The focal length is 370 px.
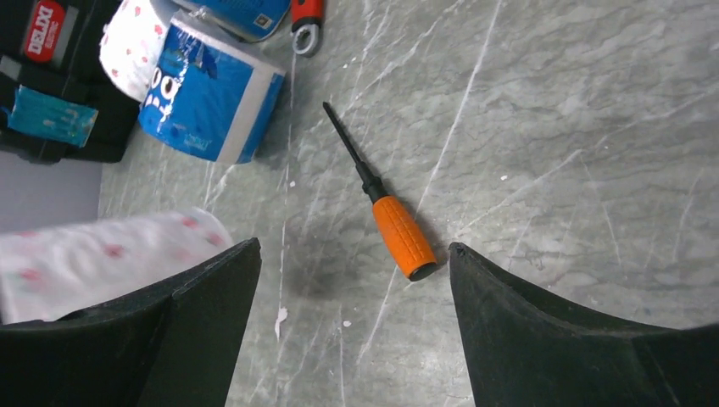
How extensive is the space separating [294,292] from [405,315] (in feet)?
0.397

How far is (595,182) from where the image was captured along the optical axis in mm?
212

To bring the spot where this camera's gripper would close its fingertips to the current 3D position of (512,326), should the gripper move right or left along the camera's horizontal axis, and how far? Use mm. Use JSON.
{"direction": "right", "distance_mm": 39}

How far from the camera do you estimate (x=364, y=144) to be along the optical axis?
12.39 inches

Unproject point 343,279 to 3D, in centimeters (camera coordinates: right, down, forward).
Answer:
(-1.9, 6.6, 31.4)

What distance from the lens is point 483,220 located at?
0.815 ft

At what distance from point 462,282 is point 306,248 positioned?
9.29 inches

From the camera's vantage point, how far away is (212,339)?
10.5 centimetres

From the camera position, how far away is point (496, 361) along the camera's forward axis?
3.69 inches

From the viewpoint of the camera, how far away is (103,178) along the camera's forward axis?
0.663 metres

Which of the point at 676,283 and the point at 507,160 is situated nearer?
the point at 676,283

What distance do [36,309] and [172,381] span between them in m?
0.145

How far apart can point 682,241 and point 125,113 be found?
26.51 inches

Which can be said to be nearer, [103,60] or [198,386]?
[198,386]

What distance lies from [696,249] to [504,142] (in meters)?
0.116

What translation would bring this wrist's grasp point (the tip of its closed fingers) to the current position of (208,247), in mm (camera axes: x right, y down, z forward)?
(-100, 12, 96)

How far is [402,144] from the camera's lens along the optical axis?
0.958ft

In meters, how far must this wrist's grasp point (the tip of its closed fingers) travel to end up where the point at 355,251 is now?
0.162

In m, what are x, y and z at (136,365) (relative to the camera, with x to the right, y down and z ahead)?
(-0.045, 0.032, 0.072)

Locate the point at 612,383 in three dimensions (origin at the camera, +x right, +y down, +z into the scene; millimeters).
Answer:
(37, 27, 54)

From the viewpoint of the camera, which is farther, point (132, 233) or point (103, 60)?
point (103, 60)

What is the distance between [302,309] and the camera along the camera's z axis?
0.340 metres

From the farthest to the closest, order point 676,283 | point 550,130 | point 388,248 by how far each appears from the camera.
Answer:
1. point 388,248
2. point 550,130
3. point 676,283

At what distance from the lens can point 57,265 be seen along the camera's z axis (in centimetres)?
19.4

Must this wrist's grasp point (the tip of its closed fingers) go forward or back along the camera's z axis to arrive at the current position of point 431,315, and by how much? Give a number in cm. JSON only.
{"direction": "forward", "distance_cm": 11.5}

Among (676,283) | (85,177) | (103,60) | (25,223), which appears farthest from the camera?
(85,177)

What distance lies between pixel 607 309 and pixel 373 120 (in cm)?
21.1
